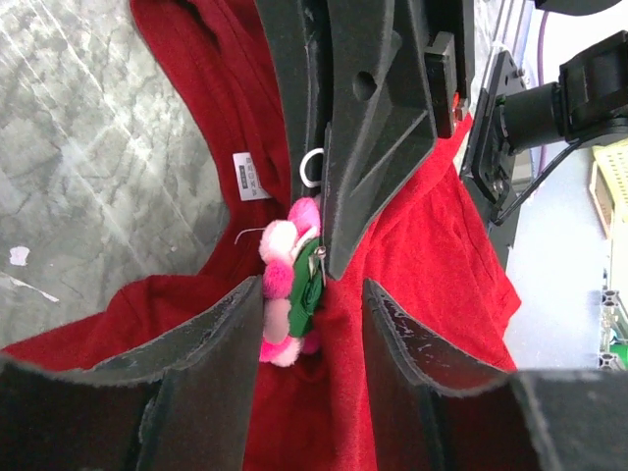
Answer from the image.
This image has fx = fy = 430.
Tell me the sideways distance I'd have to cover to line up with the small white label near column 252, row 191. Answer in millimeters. Left by 36 mm.
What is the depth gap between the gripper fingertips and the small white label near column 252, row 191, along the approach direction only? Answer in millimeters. 80 mm.
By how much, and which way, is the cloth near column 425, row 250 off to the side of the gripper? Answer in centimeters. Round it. Right by 8 cm.
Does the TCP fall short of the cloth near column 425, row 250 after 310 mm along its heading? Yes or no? No.
